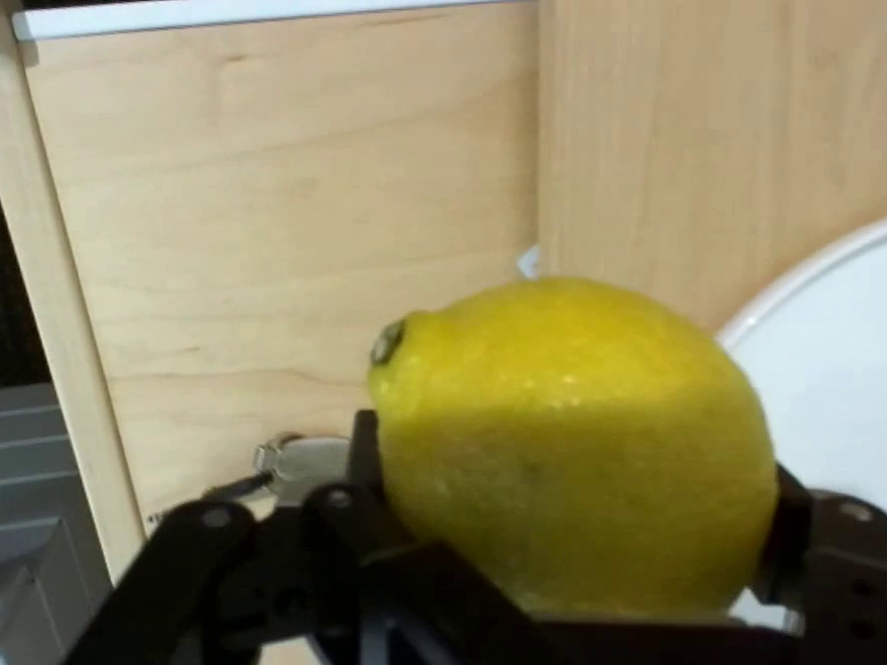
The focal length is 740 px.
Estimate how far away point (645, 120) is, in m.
0.26
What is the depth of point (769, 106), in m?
0.26
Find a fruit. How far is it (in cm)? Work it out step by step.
Location: (569, 445)
Opposite edges: (378, 443), (773, 454)
Apparent size = √((773 - 378)² + (454 - 443)²) = 395 px
True size ≈ 7.0 cm
Distance = focal length × true size / apparent size = 740 × 7.0 / 395 = 13.1 cm
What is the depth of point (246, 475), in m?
0.34
